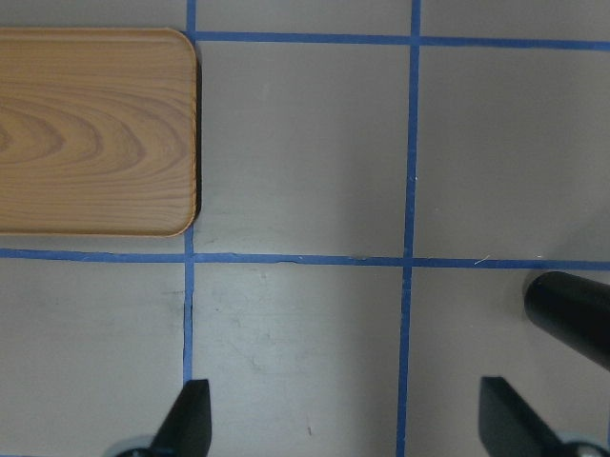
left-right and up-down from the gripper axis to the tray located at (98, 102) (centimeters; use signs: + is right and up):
-23.8, 16.2
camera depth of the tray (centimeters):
47.6
